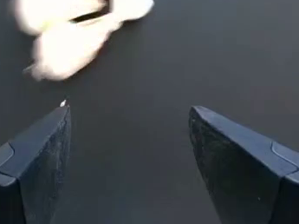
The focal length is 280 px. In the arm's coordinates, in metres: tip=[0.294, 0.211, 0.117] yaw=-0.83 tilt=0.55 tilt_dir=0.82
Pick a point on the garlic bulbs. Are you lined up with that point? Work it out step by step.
Garlic bulbs: pixel (68, 26)
Spot straight below the gripper: (131, 127)
Offset right in the picture ~ -0.051 m
Offset up in the picture ~ 0.081 m
Picture right, in the arm's axes = (cos(yaw), sin(yaw)) = (cos(-0.83), sin(-0.83)) = (0.675, -0.738)
Picture up, in the arm's axes = (-sin(yaw), cos(yaw)) = (0.738, 0.675)
Move = offset right * picture right + offset up * picture up = -0.051 * (0.675, -0.738) + 0.081 * (0.738, 0.675) = (0.025, 0.092) m
New position = tip + move = (0.294, 0.211) + (0.025, 0.092) = (0.319, 0.303) m
Distance to move = sqrt(0.025**2 + 0.092**2) = 0.095 m
Lined up (within 0.02 m)? 0.095 >= 0.02, so no
